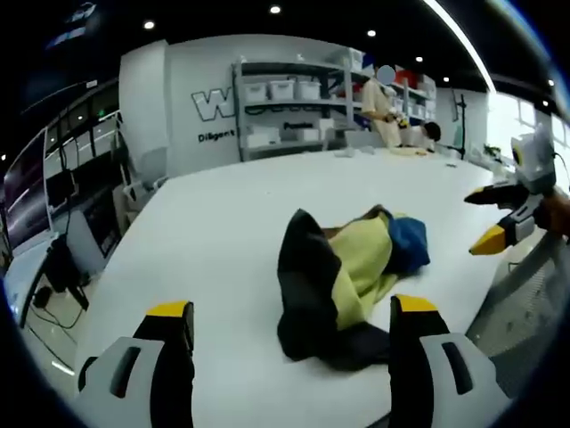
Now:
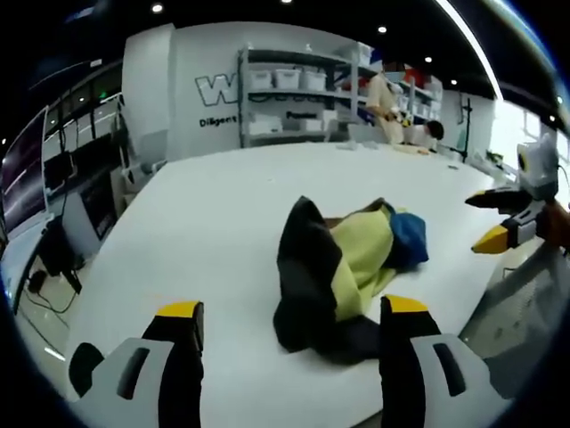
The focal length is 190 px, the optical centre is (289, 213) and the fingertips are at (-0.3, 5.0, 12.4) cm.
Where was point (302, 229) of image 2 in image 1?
[301, 242]
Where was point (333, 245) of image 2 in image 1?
[332, 255]
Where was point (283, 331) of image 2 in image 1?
[287, 341]
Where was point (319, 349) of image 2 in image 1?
[323, 357]
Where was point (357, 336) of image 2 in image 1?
[360, 343]
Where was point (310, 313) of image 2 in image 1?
[311, 323]
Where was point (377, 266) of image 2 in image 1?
[377, 273]
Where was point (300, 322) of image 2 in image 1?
[303, 332]
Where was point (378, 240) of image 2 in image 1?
[376, 248]
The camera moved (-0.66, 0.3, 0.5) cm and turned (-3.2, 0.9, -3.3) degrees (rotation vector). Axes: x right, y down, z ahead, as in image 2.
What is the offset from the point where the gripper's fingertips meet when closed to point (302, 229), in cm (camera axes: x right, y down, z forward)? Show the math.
Same point in image 1: (301, 242)
Lens distortion: small
With the camera's turn undone = (301, 242) rotated by (3.2, -0.9, 3.3) degrees = (297, 232)
Disparity in x = 297 - 302 = -5 px, too small to triangulate
Depth by eye ≈ 21.1 cm
Right of the camera = (x - centre x) · depth / focal length = (302 - 289) · 21.1 / 190 = 1.4 cm
Down from the camera = (y - centre y) · depth / focal length = (229 - 213) · 21.1 / 190 = 1.8 cm
From the fingertips = (right, down, depth) - fingertips = (1.4, 1.8, 21.1) - (-0.3, 5.0, 12.4) = (1.7, -3.2, 8.7) cm
Is that point where the fingertips would close? no
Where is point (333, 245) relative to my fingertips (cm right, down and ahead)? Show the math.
Same point in image 1: (332, 255)
Lens distortion: small
With the camera's turn undone = (332, 255) rotated by (3.2, -0.9, 3.3) degrees = (326, 246)
Disparity in x = 326 - 333 = -7 px, too small to triangulate
Depth by eye ≈ 20.7 cm
Right of the camera ≈ 5.0 cm
Down from the camera ≈ 3.6 cm
From the fingertips = (right, down, depth) - fingertips = (5.0, 3.6, 20.7) - (-0.3, 5.0, 12.4) = (5.3, -1.4, 8.3) cm
Is that point where the fingertips would close? no
